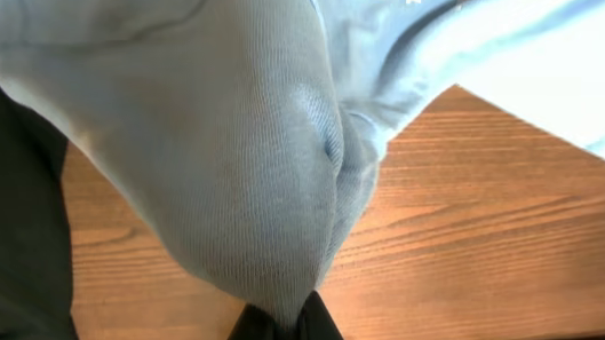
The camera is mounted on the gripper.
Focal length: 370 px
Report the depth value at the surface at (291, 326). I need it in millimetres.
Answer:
Around 79mm.
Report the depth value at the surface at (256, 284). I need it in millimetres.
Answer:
Around 89mm.
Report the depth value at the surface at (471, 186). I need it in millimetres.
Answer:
Around 299mm.
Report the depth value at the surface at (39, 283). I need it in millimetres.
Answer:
Around 286mm.
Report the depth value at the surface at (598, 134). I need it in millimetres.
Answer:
Around 286mm.
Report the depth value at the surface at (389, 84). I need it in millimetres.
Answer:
Around 236mm.
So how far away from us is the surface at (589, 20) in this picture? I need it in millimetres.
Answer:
Around 235mm.
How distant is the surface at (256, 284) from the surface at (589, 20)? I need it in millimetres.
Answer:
Around 267mm.
